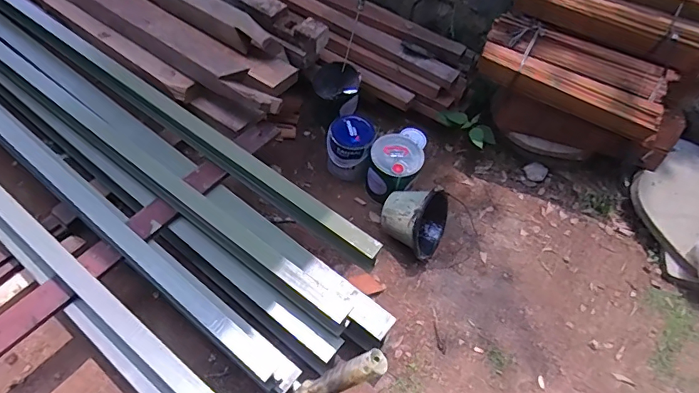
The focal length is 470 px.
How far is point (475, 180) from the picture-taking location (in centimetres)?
186.7

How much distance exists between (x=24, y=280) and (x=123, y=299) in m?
0.288

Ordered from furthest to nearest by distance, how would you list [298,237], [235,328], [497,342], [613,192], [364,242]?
[613,192] > [298,237] > [497,342] > [364,242] > [235,328]

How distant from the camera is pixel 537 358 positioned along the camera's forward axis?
147.4 cm

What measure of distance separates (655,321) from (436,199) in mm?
841

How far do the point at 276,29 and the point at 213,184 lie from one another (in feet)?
2.514

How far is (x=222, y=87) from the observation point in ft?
5.321

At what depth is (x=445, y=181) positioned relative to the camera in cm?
185.4

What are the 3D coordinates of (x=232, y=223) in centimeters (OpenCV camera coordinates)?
(-35.7, 8.1, 141.4)

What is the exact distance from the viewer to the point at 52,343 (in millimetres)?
1363

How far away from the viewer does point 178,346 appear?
1.413 metres

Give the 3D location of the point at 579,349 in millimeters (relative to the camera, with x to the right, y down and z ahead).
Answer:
(741, 494, 1502)

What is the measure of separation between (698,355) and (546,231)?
1.983ft

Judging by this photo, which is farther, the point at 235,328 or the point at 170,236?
the point at 170,236

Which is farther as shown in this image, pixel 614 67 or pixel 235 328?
pixel 614 67

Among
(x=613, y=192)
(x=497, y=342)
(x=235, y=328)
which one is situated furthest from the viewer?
(x=613, y=192)

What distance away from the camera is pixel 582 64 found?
1.600 meters

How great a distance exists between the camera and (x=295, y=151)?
1.893m

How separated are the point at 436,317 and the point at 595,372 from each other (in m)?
0.511

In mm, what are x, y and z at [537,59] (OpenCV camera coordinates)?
(658, -482, 1633)

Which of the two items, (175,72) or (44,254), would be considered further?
(175,72)

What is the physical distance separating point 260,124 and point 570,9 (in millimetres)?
1169

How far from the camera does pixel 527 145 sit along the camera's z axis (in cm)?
184.7
